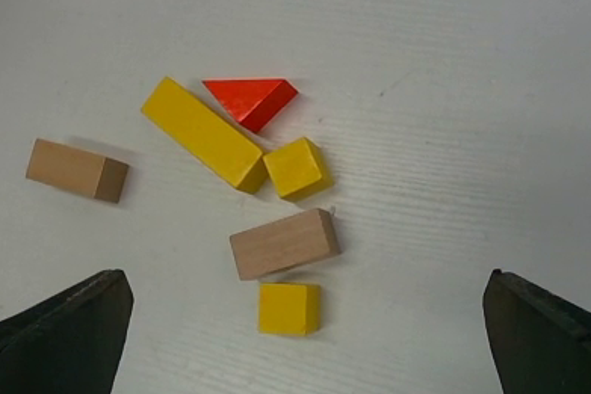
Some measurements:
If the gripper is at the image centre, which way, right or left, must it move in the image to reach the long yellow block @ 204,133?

Left.

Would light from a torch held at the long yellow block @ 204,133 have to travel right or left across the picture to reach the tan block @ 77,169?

Left.

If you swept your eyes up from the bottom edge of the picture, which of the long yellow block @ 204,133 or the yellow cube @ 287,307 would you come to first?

The yellow cube.

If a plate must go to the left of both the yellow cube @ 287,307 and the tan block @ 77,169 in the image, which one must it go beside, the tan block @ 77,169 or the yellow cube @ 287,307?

The tan block.

